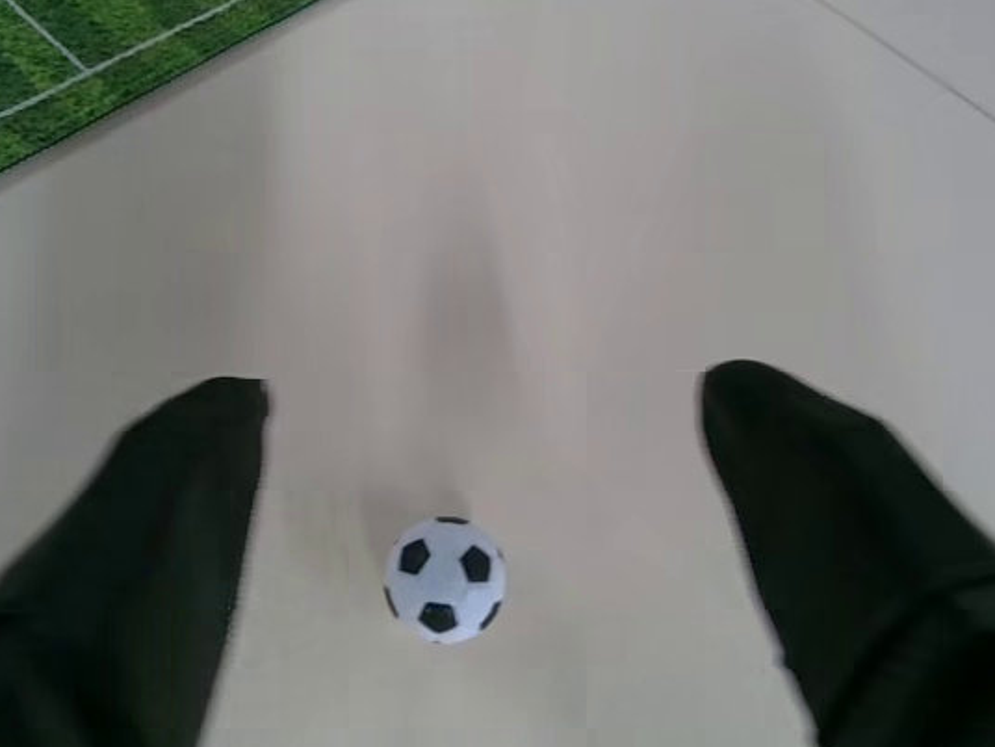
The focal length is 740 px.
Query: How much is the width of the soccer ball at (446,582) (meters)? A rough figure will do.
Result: 0.02
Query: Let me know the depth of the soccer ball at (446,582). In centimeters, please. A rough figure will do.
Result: 14
